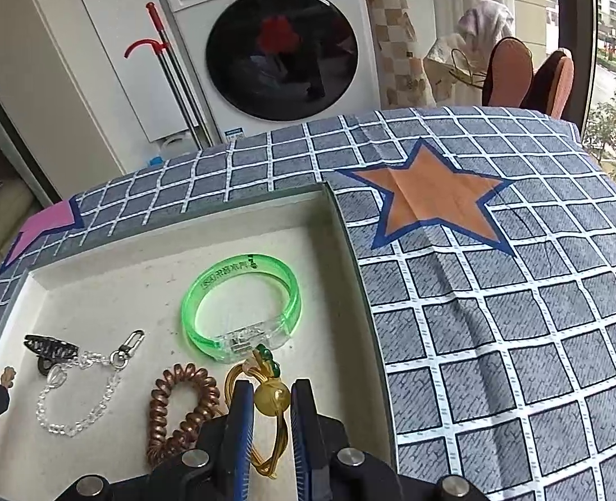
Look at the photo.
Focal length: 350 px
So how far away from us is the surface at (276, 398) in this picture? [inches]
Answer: 4.5 inches
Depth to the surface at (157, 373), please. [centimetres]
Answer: 18.7 centimetres
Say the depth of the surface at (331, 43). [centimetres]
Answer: 100.2 centimetres
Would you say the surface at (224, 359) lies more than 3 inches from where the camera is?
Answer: yes
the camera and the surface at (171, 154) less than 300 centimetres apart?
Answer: yes
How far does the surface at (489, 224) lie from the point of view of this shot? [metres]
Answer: 0.238 metres
